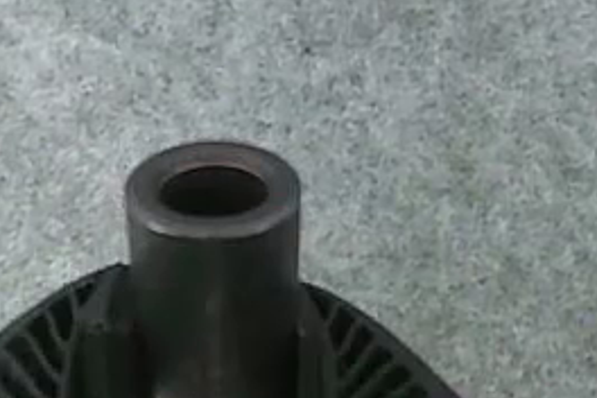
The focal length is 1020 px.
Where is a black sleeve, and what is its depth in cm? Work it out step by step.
Pixel: (211, 274)
Edge pixels: (134, 311), (299, 308)
Span in the image = √((299 − 134)² + (311 − 308)²) = 165 px
True span ≈ 1.9 cm
Distance from the camera = focal length × true span / span in the image = 1020 × 1.9 / 165 = 11.7 cm
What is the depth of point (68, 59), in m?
0.24
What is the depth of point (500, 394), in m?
0.23
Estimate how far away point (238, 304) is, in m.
0.11
